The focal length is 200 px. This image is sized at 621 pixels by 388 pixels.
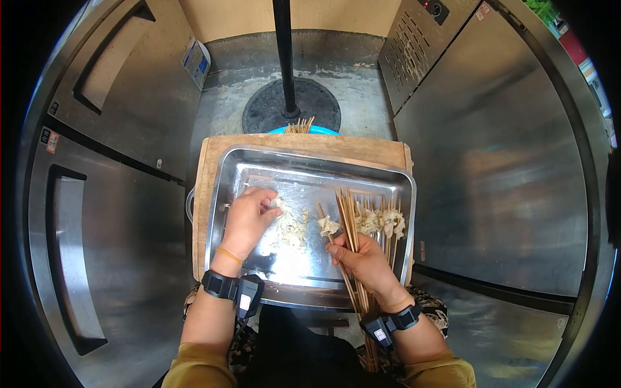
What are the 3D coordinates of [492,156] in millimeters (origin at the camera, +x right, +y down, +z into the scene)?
(570, -138, 454)

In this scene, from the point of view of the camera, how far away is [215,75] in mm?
745

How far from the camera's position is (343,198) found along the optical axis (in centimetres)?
30.8

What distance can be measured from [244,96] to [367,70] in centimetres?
62.9

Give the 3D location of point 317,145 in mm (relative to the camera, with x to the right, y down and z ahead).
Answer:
(-3, -113, 410)

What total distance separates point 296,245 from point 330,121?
1.864 ft

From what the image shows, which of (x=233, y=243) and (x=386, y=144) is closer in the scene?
(x=233, y=243)

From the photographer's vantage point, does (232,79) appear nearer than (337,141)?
No

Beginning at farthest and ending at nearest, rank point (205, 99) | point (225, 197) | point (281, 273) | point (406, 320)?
1. point (205, 99)
2. point (281, 273)
3. point (225, 197)
4. point (406, 320)

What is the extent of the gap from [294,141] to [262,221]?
7.54 inches

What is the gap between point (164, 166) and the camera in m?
0.425

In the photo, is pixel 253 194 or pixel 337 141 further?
pixel 337 141

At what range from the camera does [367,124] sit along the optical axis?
834mm

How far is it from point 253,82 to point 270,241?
0.797 meters

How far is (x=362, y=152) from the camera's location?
41.7 centimetres

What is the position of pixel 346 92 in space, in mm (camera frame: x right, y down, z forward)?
(131, -507, 849)

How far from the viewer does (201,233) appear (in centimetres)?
36.8

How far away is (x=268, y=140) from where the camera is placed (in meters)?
0.405

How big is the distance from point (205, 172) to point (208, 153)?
44mm

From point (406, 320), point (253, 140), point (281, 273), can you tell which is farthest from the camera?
point (281, 273)

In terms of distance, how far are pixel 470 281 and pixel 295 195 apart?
0.438 metres

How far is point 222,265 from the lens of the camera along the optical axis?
24.8 centimetres

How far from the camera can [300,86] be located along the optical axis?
0.779m
